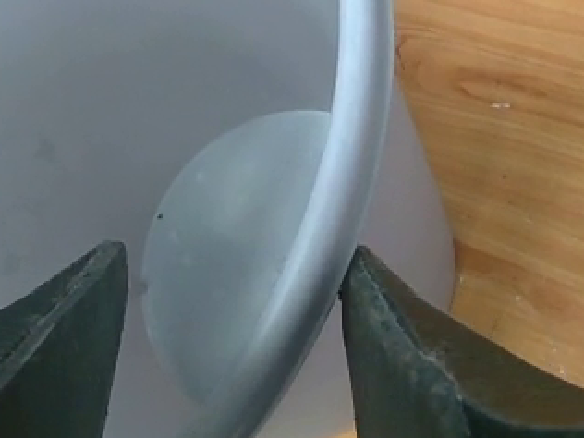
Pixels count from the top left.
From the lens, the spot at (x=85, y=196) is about 33.2cm away.
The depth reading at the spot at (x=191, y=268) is 36.1cm.
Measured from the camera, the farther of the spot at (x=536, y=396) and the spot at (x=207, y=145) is the spot at (x=207, y=145).
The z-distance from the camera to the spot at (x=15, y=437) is 8.2cm.
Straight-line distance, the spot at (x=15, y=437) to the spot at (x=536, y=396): 5.7cm.
